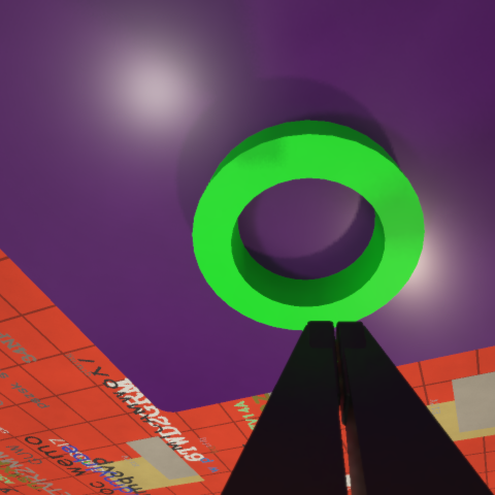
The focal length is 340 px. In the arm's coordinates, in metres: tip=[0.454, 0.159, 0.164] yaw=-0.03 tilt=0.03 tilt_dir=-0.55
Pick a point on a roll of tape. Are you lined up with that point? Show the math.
Roll of tape: at (308, 160)
Spot straight below the gripper: (318, 216)
Offset right in the image ≈ -0.006 m
Offset up in the image ≈ 0.040 m
Image right, in the arm's axes = (cos(yaw), sin(yaw)) = (cos(-0.03), sin(-0.03)) = (1.000, -0.030)
Image up, in the arm's axes = (-sin(yaw), cos(yaw)) = (0.030, 1.000)
Move = offset right · image right + offset up · image up = -0.006 · (1.000, -0.030) + 0.040 · (0.030, 1.000) = (-0.005, 0.040) m
New position = tip + move = (0.454, 0.159) + (-0.005, 0.040) = (0.449, 0.199) m
Length of the move = √((-0.005)² + 0.040²) = 0.040 m
Lined up (within 0.02 m)? 0.040 ≥ 0.02, so no
